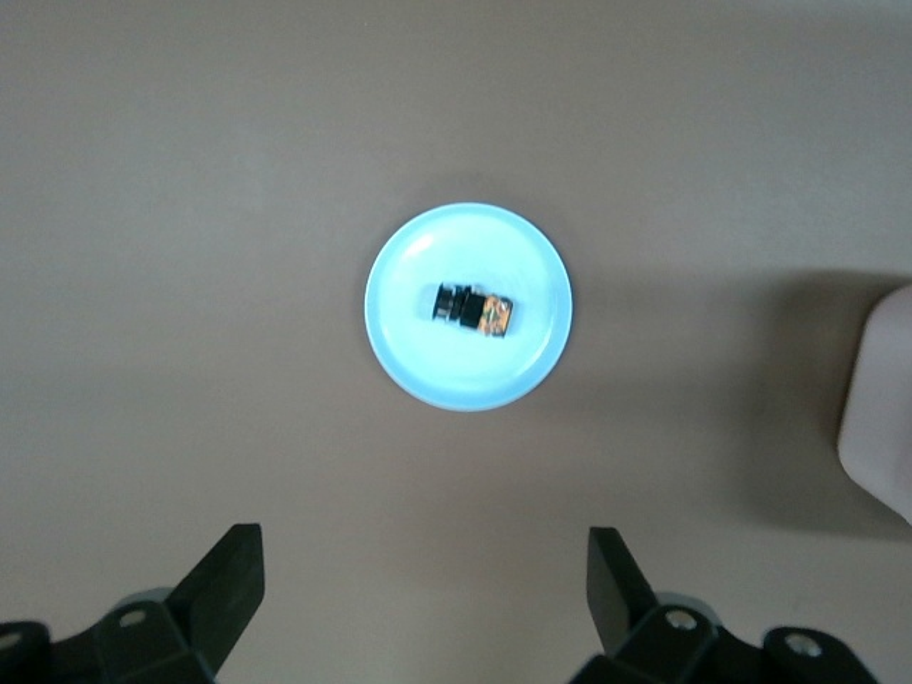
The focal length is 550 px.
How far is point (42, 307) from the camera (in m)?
0.520
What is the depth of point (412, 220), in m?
0.484
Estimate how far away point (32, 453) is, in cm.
54.6
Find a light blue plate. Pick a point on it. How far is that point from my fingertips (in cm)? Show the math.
Where the fingertips would meet: pixel (425, 557), depth: about 16.4 cm
Light blue plate: pixel (458, 369), depth: about 52.0 cm
Ahead = object depth - fingertip depth = 52.0 - 16.4 = 35.6 cm
Right of the fingertips: about 0.8 cm
Down from the fingertips: about -4.2 cm
Straight-line distance = sqrt(ahead^2 + right^2 + down^2) = sqrt(35.6^2 + 0.8^2 + (-4.2)^2) = 35.9 cm
